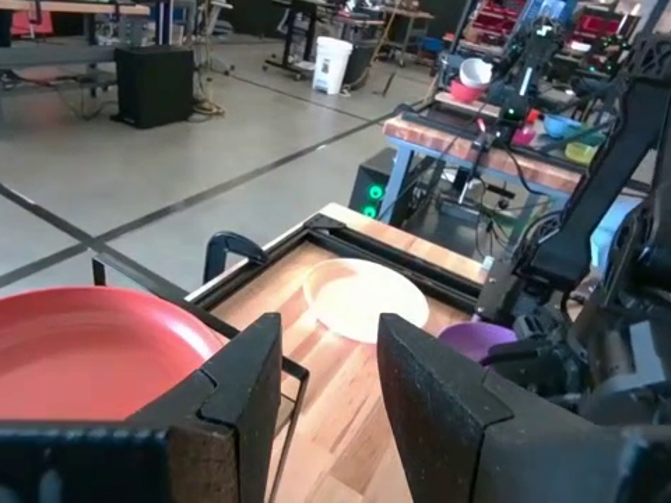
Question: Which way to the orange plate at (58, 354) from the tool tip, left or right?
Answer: Left

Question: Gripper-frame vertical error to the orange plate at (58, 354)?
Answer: Down by 110 mm

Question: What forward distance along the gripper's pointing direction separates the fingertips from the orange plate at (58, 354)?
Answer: 164 mm

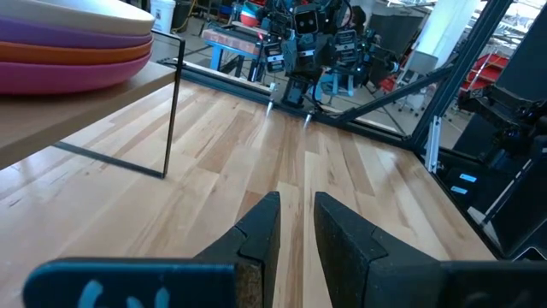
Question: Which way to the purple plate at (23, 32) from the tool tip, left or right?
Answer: Left

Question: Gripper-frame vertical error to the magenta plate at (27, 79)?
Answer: Up by 44 mm

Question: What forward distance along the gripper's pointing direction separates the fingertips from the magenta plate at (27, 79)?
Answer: 52 mm

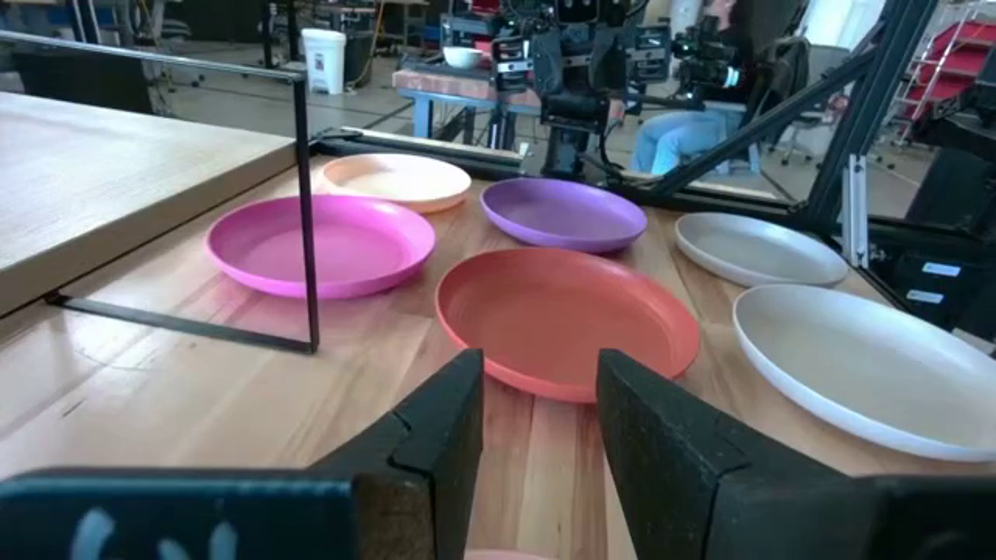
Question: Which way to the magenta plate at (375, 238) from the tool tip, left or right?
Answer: Left

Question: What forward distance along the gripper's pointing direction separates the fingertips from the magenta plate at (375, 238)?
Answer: 401 mm

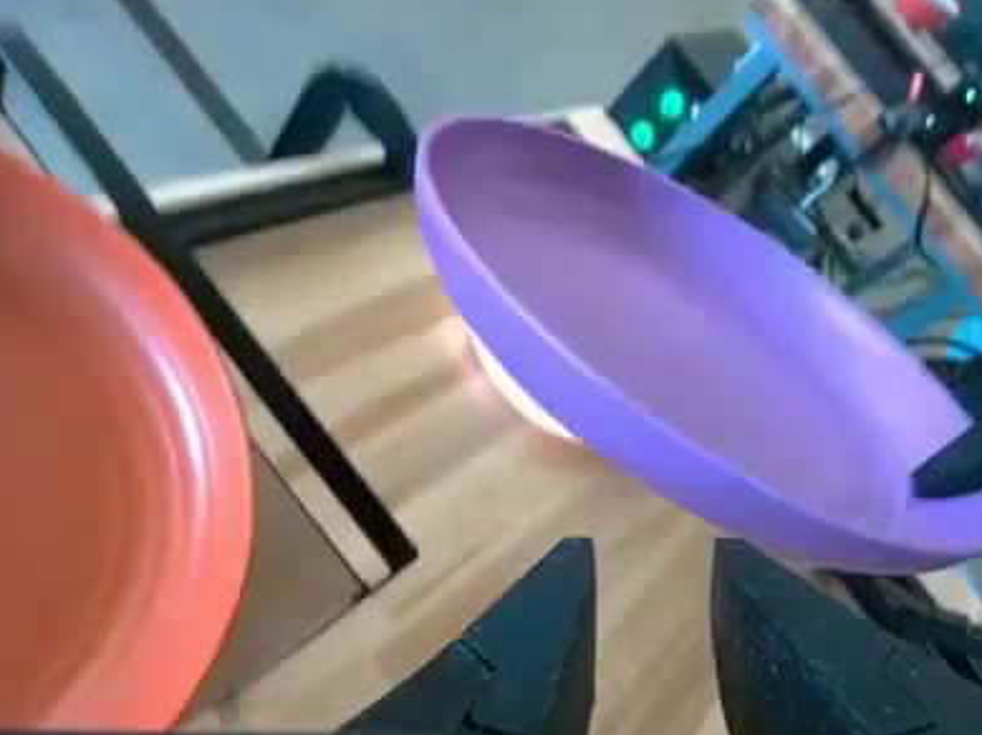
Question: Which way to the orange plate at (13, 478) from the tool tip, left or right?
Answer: Left

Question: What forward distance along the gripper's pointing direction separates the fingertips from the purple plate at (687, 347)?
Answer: 164 mm

